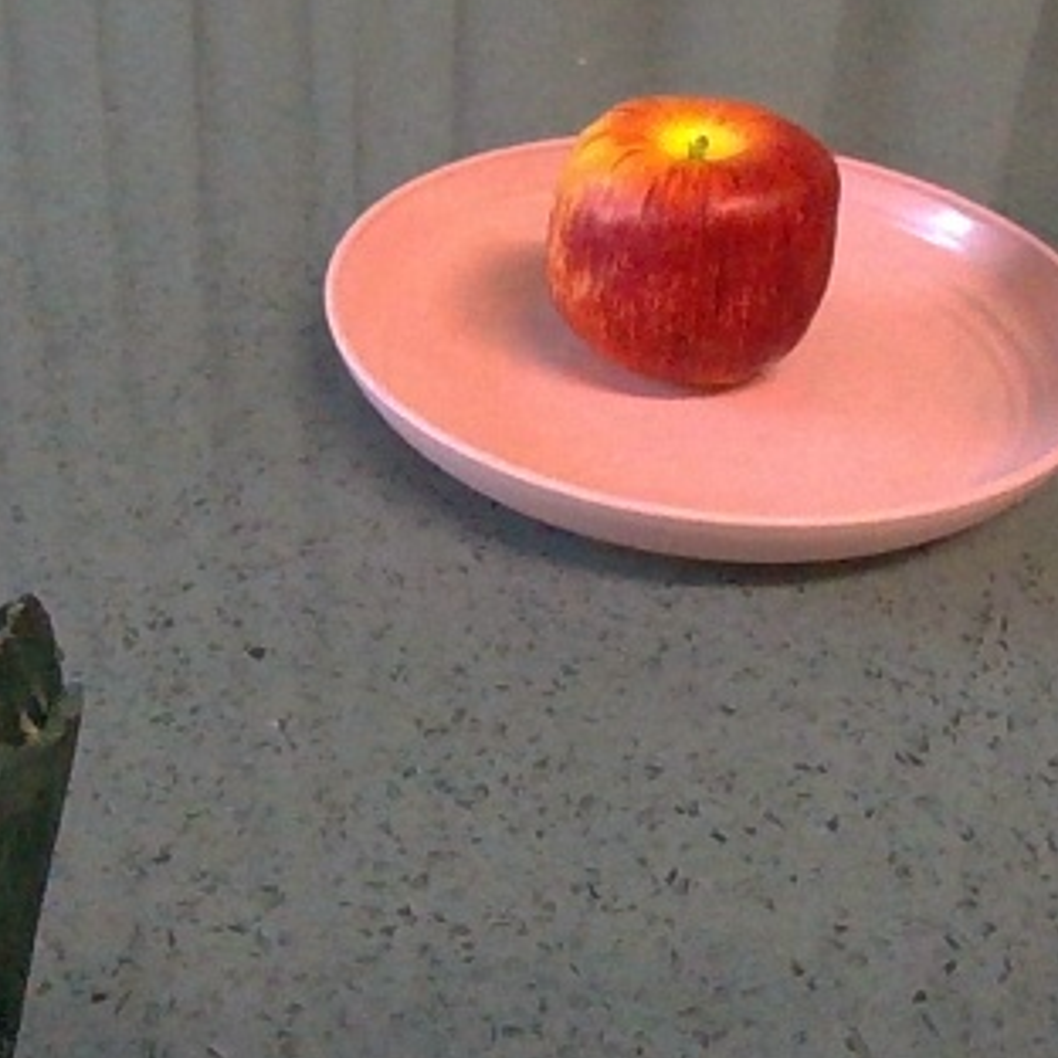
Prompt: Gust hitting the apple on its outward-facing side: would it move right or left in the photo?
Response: left

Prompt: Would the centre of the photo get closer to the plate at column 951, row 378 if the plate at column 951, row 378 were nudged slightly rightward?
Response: no

